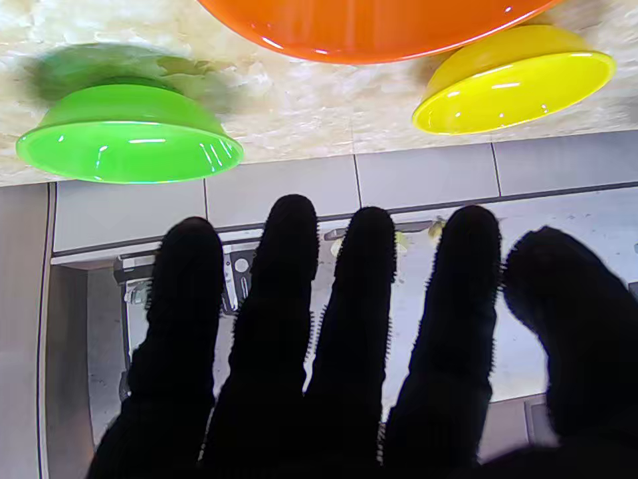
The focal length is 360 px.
estimated depth of the surface at (x=31, y=235) ... 21 inches.
spatial distance the orange bowl seen at (x=369, y=27) to the surface at (x=36, y=257) ... 22 inches.
the surface at (x=475, y=63) distance from viewpoint ... 10 inches.
distance between the surface at (x=475, y=63) and the surface at (x=607, y=259) ... 22 inches.
